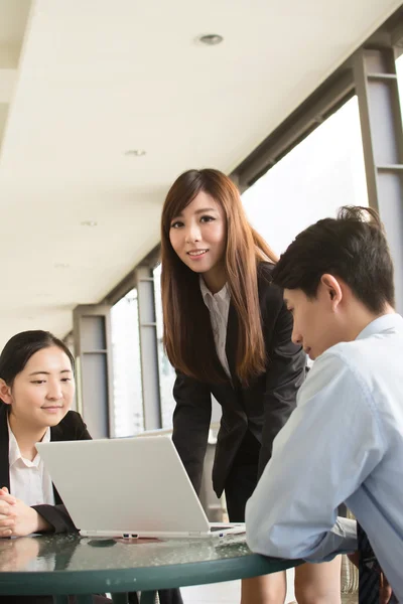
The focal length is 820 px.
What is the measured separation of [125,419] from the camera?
1234 cm

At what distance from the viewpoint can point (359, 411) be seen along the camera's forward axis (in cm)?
108

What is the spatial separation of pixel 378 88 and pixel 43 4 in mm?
1984

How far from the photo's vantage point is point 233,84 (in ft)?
17.5

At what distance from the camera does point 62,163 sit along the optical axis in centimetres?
671

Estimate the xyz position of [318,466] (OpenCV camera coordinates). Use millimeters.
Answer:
(155, 218, 1080)

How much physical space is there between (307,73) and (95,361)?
8583mm

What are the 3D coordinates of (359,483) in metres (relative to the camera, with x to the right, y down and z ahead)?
(0.21, 0.24, 1.09)

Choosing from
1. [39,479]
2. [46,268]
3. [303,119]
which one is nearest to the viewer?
[39,479]

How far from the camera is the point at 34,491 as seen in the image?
1849mm

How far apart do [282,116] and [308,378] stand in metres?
5.06

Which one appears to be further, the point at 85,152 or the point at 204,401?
the point at 85,152

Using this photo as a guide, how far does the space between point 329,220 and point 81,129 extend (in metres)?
4.93

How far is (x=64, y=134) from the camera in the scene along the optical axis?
6.05m

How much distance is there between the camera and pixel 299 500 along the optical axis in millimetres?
1087

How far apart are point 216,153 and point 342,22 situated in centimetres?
229

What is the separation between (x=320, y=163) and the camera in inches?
230

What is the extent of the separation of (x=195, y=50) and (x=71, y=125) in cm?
140

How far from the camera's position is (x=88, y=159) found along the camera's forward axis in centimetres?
666

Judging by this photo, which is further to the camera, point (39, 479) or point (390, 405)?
point (39, 479)

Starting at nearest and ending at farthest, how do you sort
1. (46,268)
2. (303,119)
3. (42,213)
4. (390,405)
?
(390,405), (303,119), (42,213), (46,268)

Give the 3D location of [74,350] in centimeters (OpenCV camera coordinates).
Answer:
(-227, 87, 1453)

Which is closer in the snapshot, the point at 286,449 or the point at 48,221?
the point at 286,449
